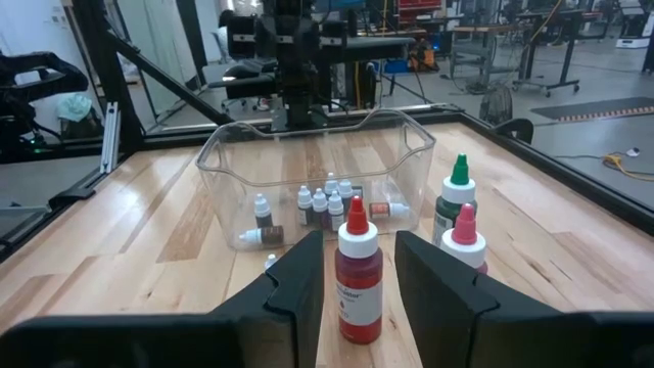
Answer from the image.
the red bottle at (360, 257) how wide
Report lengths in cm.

That'd be about 3.1 cm.

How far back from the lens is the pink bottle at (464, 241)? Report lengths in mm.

It's about 207 mm away.

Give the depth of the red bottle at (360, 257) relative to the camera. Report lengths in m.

Maybe 0.221 m.

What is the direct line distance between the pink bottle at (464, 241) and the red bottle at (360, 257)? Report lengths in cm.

Approximately 6.7 cm.

